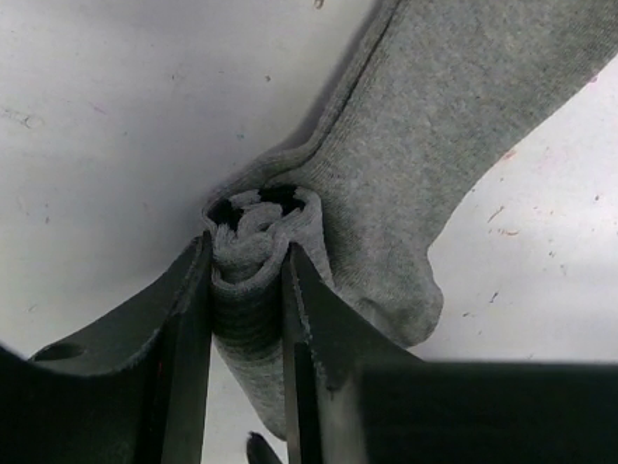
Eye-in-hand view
Would the hand remain short of the light grey sock seen at (519, 0) following a 7 inches forward move along its axis?
[1] Yes [2] No
[2] No

Camera view: the light grey sock seen at (519, 0) left or right of the gripper?
[1] right [2] left
[1] right

